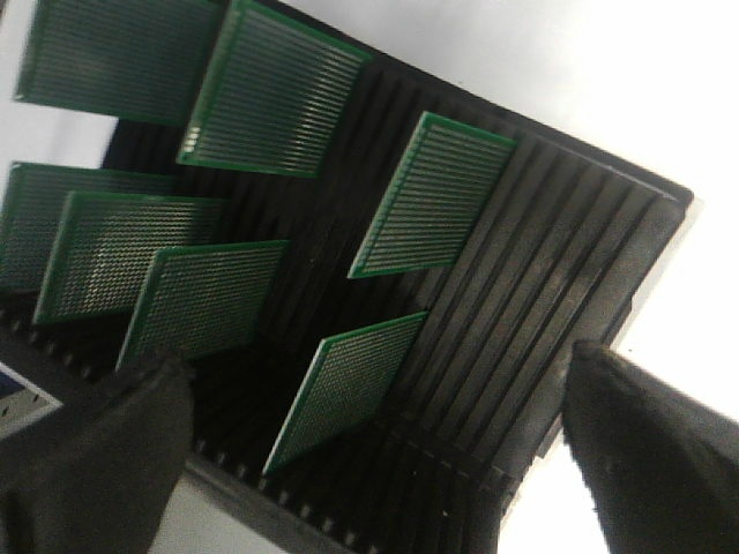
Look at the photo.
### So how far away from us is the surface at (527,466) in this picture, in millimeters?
262 mm

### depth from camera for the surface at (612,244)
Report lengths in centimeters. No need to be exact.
23 cm

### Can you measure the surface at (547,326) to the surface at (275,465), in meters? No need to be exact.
0.13 m

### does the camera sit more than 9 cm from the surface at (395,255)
Yes

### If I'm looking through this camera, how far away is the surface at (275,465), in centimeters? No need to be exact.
21 cm

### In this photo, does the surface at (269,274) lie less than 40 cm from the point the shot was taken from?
Yes

